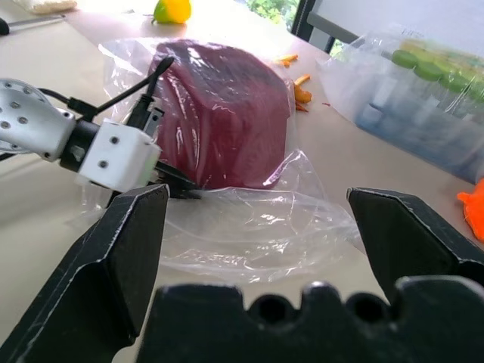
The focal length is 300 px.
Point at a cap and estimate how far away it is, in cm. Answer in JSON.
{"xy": [402, 58], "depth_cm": 39.6}
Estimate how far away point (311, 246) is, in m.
0.278
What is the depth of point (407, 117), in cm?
42.3
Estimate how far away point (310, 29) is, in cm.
87.0
